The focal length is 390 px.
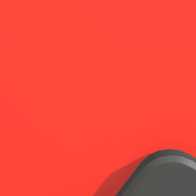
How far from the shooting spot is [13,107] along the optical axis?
125mm

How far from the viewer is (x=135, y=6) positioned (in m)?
0.115

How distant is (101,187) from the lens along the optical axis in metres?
0.131

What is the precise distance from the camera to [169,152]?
12.2cm

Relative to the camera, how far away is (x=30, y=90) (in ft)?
0.403
